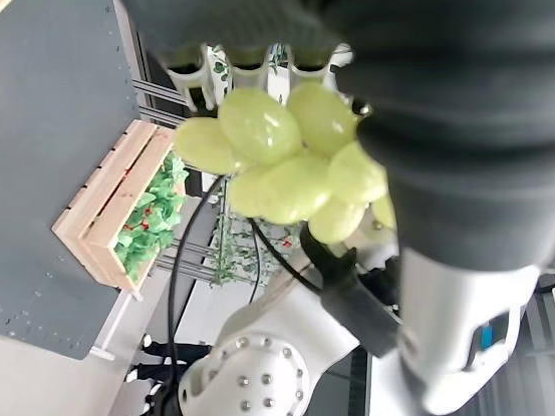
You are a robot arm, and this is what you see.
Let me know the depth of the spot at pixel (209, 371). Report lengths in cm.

Maybe 24.3 centimeters.

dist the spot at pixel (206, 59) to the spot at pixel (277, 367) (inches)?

8.3 inches

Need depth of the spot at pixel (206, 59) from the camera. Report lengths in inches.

That's 4.6 inches.

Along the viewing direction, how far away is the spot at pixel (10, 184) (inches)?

Somewhere near 19.8 inches.

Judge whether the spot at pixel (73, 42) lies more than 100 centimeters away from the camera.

nope

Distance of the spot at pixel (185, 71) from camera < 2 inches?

nope

